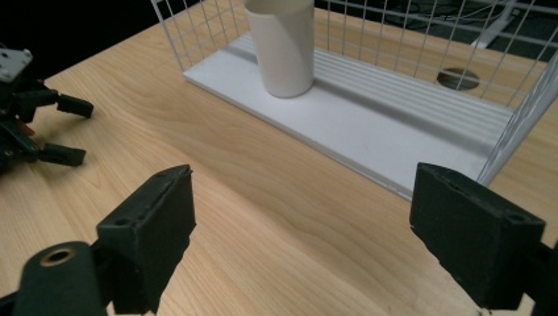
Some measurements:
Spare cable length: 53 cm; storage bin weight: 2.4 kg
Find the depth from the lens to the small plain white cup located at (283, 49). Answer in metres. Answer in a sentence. The small plain white cup located at (283, 49) sits about 0.299 m away.
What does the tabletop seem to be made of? Wood or wood laminate
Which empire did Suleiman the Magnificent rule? The Ottoman Empire
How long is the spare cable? 53 cm
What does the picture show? A robot gripper's view of a table with a pale cup standing on a white rack with wire mesh sides.
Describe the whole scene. Two black gripper fingers reach in from the lower edge over a light wood-grain tabletop. Beyond them, a plain pale cup stands on a white base with wire mesh sides. Part of another dark mechanical device is visible at the left, and the background is dark.
